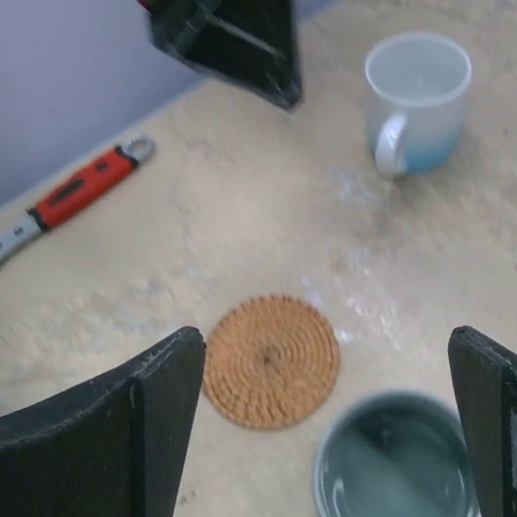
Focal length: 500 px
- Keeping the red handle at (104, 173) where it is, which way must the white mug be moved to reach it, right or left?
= left
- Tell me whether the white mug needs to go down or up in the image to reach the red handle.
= down
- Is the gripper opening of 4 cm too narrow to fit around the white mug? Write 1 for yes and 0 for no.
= 1
